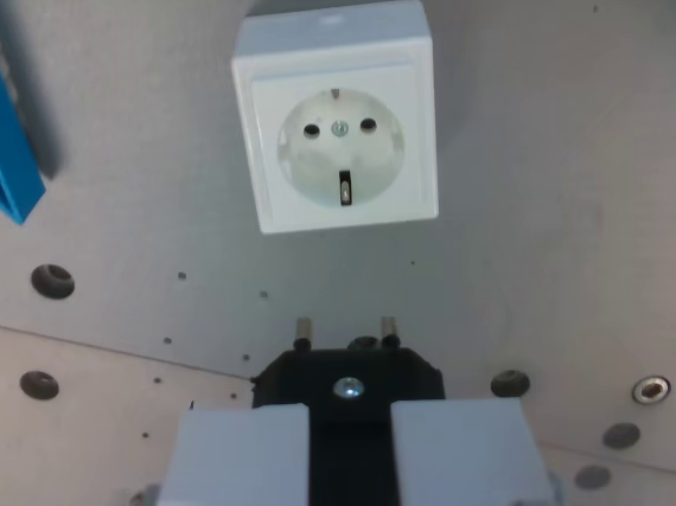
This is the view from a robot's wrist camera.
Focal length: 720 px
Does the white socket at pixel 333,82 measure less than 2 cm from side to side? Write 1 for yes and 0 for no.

0

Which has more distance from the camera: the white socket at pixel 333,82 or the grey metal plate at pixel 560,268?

the grey metal plate

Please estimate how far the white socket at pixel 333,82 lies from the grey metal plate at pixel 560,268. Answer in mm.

approximately 147 mm

